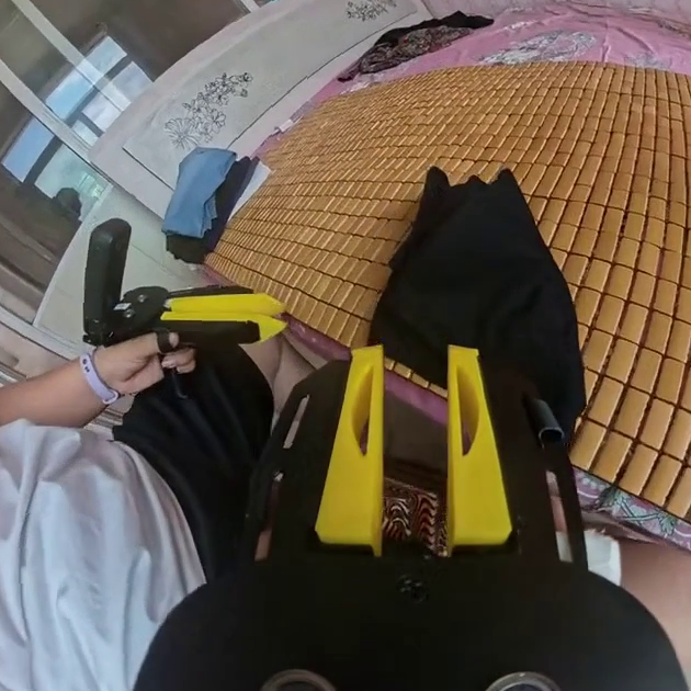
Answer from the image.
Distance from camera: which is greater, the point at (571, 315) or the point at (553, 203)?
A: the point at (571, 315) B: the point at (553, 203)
B
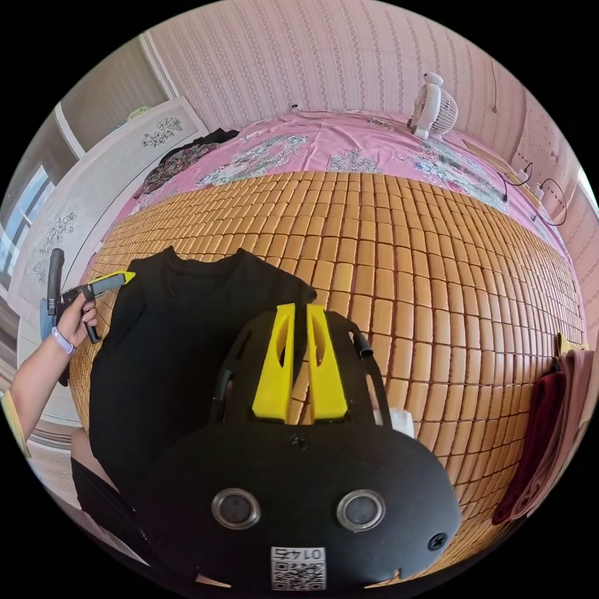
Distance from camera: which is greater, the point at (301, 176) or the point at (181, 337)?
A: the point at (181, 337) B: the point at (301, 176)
B
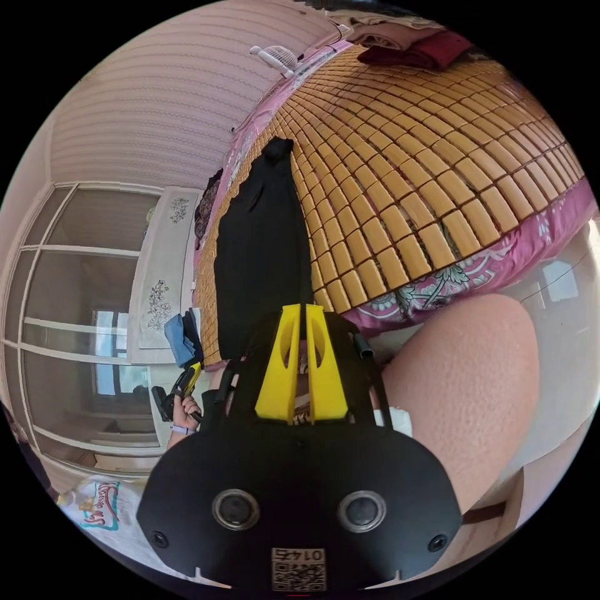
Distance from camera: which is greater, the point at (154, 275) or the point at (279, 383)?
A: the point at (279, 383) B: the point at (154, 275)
B
